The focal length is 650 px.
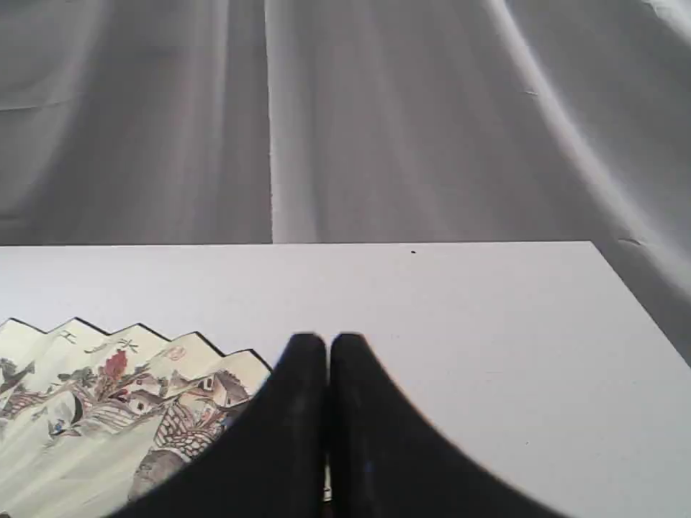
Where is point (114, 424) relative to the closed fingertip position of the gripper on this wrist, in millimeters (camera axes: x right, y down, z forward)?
(-152, 88, 318)

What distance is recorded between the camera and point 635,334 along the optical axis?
54.0 centimetres

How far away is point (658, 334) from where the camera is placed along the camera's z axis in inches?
21.19

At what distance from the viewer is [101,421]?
17.46 inches

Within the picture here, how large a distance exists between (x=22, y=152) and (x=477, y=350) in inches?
42.78

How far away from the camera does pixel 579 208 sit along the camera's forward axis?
1251 millimetres

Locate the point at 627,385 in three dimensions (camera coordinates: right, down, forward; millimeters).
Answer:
(202, 90, 483)

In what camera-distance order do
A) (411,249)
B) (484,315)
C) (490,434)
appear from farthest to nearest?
1. (411,249)
2. (484,315)
3. (490,434)

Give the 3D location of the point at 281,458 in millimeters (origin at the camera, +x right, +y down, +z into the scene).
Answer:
(-7, 22, 74)

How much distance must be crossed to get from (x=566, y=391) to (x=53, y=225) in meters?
1.15

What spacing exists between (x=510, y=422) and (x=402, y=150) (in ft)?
2.62

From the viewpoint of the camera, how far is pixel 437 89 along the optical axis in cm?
114.3

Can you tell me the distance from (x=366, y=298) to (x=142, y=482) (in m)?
0.27

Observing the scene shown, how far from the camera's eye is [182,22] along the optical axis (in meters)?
1.12

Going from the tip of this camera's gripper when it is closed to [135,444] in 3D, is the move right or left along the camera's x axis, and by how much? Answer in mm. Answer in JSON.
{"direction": "left", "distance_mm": 131}

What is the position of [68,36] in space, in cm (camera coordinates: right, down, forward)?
(-50.7, -40.7, 115.8)

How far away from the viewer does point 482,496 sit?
0.07 meters

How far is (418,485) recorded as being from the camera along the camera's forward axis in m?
0.07

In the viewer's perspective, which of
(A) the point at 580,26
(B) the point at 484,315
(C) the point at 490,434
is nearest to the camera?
(C) the point at 490,434

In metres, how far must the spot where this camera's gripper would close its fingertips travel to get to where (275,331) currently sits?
0.44

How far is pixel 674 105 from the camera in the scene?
1180 millimetres

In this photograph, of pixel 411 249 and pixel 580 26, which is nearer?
pixel 411 249

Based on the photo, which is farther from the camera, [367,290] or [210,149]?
[210,149]

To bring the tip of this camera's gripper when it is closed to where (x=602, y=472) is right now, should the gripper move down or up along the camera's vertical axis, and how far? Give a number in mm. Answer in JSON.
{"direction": "down", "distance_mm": 106}

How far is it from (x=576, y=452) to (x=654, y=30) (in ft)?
3.12

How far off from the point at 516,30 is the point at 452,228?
1.227ft

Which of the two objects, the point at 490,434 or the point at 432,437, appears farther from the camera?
the point at 490,434
